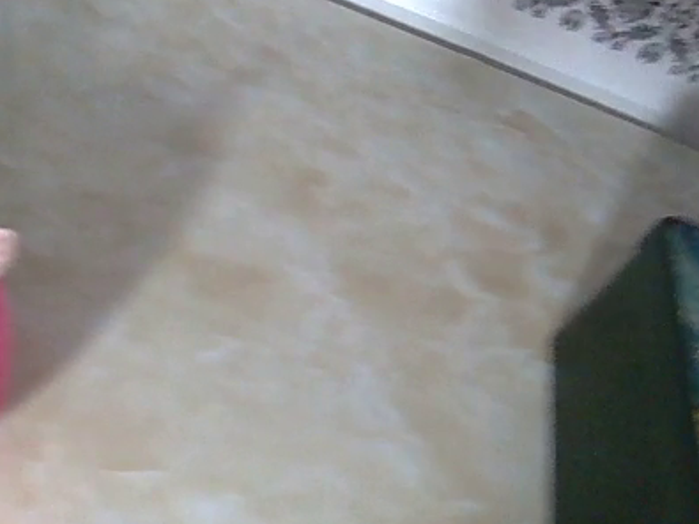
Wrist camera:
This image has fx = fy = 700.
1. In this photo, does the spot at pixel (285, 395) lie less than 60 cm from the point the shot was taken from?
yep
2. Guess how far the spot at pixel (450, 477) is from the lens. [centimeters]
28 cm
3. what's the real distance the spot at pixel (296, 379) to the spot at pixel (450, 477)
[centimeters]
7 cm
